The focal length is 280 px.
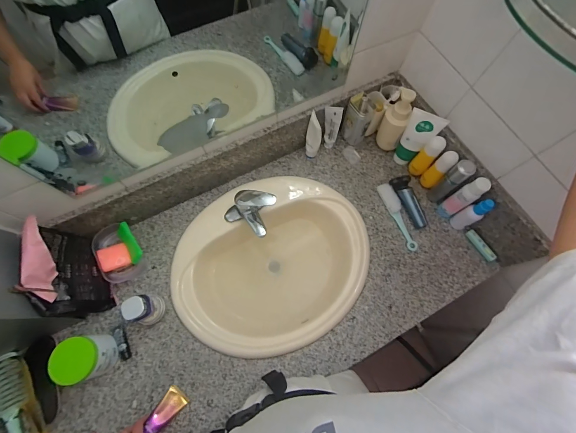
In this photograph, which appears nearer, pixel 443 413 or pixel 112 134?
pixel 443 413

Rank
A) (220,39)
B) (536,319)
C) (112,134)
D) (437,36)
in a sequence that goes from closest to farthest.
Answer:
(536,319) → (437,36) → (112,134) → (220,39)

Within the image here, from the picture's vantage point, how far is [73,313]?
62.3cm

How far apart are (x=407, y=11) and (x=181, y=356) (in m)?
0.963

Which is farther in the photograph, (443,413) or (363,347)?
(363,347)

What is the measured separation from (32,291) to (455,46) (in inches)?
40.58

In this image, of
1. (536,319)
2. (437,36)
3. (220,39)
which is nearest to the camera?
(536,319)

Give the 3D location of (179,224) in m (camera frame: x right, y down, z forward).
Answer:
(-0.305, 0.023, 0.780)

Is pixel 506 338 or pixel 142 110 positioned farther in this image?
pixel 142 110

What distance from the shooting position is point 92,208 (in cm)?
63.1

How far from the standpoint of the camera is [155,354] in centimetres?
67.1

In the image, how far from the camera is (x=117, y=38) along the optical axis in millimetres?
833

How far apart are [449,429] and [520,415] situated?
5.0cm

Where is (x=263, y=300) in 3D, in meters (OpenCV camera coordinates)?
(-0.076, 0.256, 0.848)

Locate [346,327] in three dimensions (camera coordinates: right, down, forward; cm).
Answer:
(14.5, 27.4, 68.9)

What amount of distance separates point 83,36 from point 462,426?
1.151 meters

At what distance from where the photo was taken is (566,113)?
50.0cm

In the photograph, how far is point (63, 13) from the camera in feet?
2.486

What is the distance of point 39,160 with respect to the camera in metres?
0.805

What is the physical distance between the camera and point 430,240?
76.6 cm

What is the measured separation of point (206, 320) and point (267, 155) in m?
0.473

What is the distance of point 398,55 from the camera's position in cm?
75.7

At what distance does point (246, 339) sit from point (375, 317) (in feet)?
1.063
